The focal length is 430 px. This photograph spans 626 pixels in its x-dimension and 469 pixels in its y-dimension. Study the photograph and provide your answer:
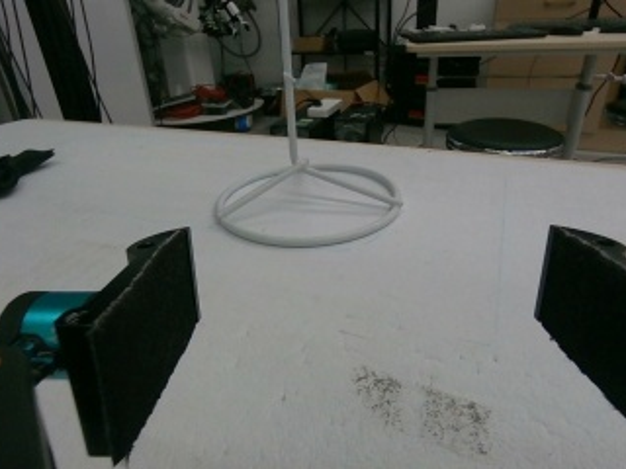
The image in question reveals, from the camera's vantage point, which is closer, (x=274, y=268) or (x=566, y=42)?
(x=274, y=268)

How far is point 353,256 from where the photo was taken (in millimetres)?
247

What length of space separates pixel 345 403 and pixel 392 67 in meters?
2.747

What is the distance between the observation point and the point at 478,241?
0.836 ft

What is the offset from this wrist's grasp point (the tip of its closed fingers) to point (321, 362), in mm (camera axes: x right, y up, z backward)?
(-8, -47, -64)

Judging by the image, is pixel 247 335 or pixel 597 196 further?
pixel 597 196

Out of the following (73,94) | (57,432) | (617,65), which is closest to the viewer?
(57,432)

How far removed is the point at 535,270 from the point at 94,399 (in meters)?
0.221

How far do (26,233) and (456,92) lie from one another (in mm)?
1770

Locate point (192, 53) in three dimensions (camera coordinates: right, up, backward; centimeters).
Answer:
(-68.7, 103.5, -243.8)

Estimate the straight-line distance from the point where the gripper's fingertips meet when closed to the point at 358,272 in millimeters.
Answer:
123

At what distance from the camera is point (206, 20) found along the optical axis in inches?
97.02

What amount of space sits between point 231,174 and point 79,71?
108.7 centimetres

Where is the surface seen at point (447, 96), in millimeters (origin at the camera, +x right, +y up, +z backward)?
(566, 582, -1779)

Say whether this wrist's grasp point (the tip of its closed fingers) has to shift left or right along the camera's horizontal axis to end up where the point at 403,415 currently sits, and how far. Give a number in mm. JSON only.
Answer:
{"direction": "right", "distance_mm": 21}

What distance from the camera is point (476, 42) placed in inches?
49.99

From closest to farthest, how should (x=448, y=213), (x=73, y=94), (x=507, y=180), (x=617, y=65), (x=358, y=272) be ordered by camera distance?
(x=358, y=272), (x=448, y=213), (x=507, y=180), (x=73, y=94), (x=617, y=65)

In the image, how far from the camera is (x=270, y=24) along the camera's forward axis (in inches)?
109.38

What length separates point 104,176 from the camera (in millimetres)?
389

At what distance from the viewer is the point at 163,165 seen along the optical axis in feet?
1.348

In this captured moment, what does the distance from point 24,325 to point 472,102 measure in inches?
75.83

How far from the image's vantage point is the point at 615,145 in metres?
2.122

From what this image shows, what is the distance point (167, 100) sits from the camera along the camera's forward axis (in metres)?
2.359

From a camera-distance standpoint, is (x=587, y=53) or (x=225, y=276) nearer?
(x=225, y=276)

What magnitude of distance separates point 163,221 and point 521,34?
1432mm

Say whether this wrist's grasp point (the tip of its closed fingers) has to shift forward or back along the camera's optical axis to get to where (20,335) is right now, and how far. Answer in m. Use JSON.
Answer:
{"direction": "back", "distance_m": 0.043}

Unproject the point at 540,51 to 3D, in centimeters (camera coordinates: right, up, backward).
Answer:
(66.6, 53.4, -121.9)
